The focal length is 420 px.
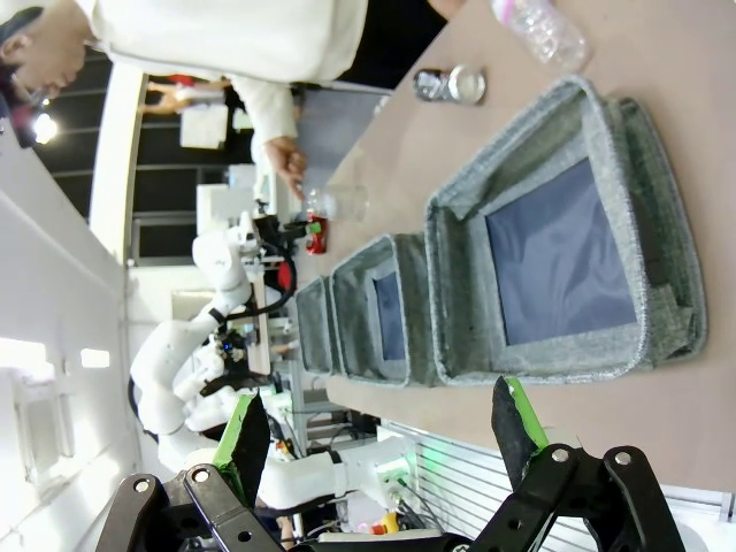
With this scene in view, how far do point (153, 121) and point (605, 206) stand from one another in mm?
6478

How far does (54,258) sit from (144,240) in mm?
2728

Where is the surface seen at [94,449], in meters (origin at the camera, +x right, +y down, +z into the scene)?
(-2.524, 1.519, 3.141)

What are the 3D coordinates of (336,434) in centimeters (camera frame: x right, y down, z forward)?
(-19.4, 98.7, 269.3)

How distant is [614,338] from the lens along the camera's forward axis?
12.58 inches

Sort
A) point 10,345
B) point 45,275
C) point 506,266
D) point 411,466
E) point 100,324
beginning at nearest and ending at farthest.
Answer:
point 506,266, point 411,466, point 10,345, point 45,275, point 100,324

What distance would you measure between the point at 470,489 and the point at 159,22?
1.064 metres

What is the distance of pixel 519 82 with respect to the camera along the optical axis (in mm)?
419

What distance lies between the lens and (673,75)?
9.44 inches

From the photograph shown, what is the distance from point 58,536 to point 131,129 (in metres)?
5.087

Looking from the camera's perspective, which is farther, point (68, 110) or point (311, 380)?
point (68, 110)

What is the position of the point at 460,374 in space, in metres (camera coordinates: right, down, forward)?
(0.108, 0.100, 0.462)

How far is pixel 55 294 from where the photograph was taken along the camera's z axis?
9.263 feet

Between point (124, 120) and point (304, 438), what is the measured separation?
16.638 ft

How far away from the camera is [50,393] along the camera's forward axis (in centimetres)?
243.2

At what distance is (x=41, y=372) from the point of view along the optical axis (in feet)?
7.764

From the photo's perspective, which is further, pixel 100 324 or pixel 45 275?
pixel 100 324

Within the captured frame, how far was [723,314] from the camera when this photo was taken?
0.225m

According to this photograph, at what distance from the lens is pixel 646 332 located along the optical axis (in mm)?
209

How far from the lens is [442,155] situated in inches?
23.14

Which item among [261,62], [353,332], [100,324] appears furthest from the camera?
[100,324]

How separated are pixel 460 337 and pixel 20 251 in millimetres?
3000

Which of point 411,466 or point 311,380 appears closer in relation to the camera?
point 411,466
